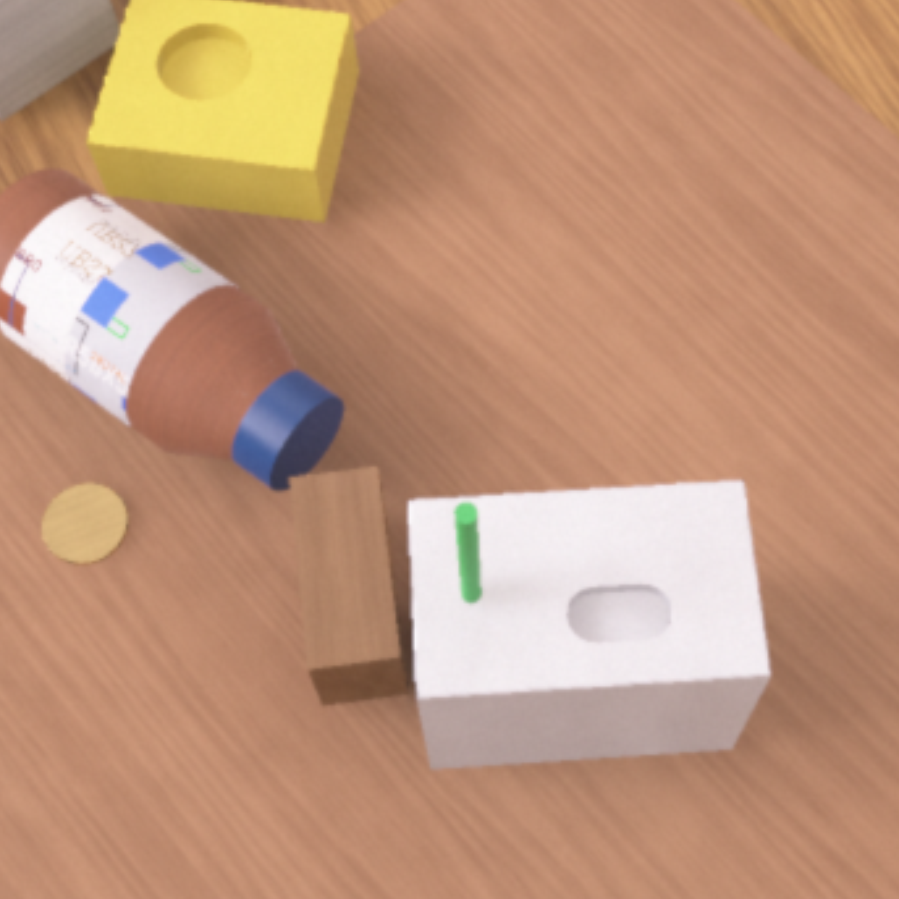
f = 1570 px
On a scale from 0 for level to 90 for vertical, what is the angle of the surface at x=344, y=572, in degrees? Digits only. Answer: 0
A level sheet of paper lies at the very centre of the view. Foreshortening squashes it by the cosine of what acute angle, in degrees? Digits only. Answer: 25
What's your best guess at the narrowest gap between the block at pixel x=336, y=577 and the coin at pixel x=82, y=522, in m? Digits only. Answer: 0.05
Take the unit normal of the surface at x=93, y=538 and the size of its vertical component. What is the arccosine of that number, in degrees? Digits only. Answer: 0
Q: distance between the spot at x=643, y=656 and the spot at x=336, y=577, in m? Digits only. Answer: 0.09
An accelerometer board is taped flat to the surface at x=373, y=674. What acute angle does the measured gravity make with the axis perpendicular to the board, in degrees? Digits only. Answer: 90
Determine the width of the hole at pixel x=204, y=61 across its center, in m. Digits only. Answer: 0.03
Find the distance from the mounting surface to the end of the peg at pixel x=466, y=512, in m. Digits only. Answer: 0.05
